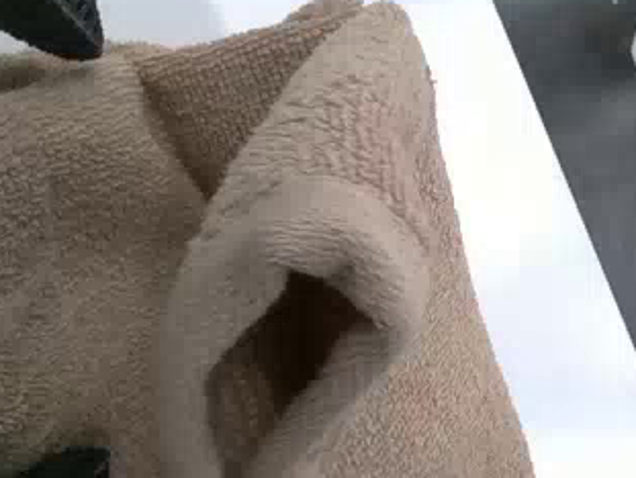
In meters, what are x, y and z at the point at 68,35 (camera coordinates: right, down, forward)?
(-0.065, -0.054, 0.222)

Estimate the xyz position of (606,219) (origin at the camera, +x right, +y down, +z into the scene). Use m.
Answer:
(1.629, -0.111, 4.391)

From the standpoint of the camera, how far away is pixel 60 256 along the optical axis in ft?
0.69

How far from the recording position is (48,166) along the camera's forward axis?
210 millimetres

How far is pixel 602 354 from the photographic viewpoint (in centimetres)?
58.7

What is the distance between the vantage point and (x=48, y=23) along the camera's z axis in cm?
21.6

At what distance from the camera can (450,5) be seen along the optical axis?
19.96 inches

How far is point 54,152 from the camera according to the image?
8.33 inches

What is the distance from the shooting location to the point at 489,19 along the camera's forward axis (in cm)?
56.0

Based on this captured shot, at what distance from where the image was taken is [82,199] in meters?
0.21

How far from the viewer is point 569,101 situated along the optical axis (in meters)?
4.42
